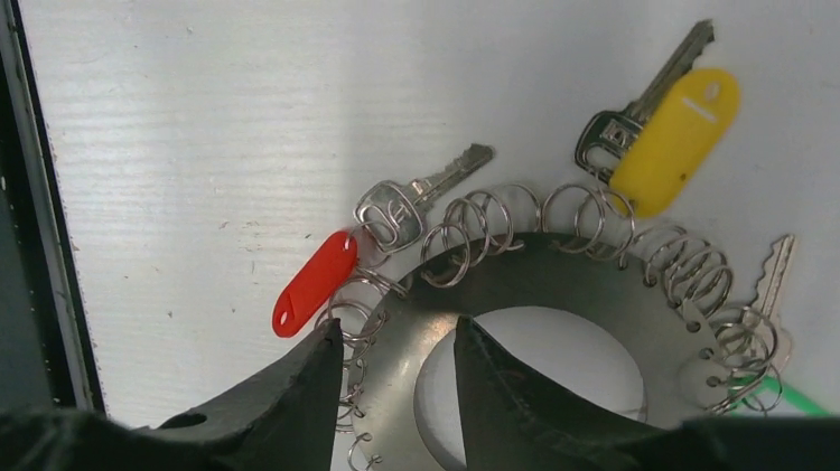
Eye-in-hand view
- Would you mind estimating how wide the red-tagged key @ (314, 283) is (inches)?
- Around 0.6 inches across.
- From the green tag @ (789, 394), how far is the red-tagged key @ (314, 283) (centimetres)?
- Roughly 17.7 centimetres.
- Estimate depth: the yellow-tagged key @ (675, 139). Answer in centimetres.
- The yellow-tagged key @ (675, 139) sits about 14.9 centimetres away.
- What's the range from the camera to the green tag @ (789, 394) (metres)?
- Maybe 0.172 metres.
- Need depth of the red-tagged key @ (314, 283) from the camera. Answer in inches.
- Close to 7.1 inches.
